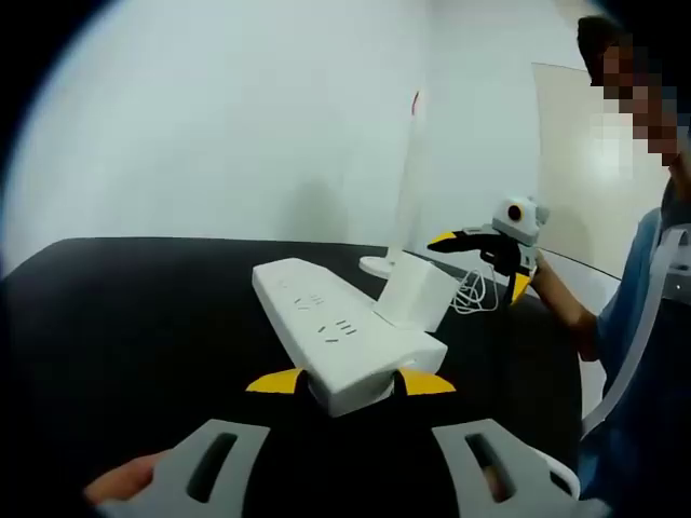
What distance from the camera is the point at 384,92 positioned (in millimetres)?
651

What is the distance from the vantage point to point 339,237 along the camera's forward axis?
74.2 centimetres

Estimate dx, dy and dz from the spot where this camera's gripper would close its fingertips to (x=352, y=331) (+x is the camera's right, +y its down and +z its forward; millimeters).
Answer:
(3, -7, 21)

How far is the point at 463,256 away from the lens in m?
0.734

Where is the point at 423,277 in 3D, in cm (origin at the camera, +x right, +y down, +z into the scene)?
(5.1, 0.9, 15.7)

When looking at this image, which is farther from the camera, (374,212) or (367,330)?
(374,212)

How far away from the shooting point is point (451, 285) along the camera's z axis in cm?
17.7

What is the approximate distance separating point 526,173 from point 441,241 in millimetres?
535

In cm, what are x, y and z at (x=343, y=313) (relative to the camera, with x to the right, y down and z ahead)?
(-0.6, 3.5, 16.7)

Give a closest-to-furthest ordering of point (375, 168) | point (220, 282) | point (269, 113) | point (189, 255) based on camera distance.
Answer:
point (220, 282)
point (189, 255)
point (269, 113)
point (375, 168)

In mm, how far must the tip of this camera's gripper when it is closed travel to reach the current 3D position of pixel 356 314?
45

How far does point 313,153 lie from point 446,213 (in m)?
0.509

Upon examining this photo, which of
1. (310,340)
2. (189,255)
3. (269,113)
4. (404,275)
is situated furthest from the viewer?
(269,113)

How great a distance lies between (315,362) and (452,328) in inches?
7.75

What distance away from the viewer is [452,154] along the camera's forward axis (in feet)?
2.382

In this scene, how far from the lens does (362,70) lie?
567 mm

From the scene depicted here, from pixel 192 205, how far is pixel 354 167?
495 mm

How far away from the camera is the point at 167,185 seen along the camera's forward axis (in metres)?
0.380

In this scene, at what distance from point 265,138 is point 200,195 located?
218mm

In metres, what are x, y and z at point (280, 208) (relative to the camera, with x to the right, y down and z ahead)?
(-0.195, -0.154, 0.588)

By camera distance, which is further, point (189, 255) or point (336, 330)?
point (189, 255)

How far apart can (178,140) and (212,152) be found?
3.89 inches

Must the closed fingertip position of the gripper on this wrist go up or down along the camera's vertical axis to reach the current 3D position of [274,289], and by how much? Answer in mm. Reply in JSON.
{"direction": "up", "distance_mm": 28}

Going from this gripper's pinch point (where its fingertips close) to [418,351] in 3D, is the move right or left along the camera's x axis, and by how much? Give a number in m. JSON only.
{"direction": "right", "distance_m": 0.043}

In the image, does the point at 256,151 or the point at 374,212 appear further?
the point at 374,212

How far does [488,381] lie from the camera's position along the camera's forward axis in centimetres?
15.1

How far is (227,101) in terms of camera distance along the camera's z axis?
392mm
